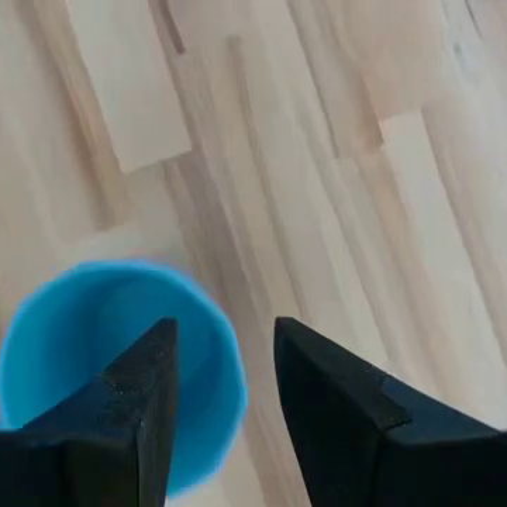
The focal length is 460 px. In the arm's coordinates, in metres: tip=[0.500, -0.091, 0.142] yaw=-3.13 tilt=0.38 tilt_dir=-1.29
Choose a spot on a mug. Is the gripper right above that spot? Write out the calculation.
Mug: pixel (111, 302)
Spot straight below the gripper: (237, 293)
Error right in the image ≈ -0.068 m
Error up in the image ≈ -0.005 m
Image right, in the arm's axes = (cos(yaw), sin(yaw)) = (cos(-3.13), sin(-3.13)) = (-1.000, -0.012)
Image up, in the arm's axes = (-sin(yaw), cos(yaw)) = (0.012, -1.000)
Move = error right × image right + error up × image up = -0.068 × (-1.000, -0.012) + (-0.005) × (0.012, -1.000) = (0.068, 0.006) m
Target = tip + move = (0.500, -0.091) + (0.068, 0.006) = (0.568, -0.085) m
Length of the move = √(0.068² + 0.006²) = 0.068 m
Lined up (within 0.02 m)? 0.068 ≥ 0.02, so no
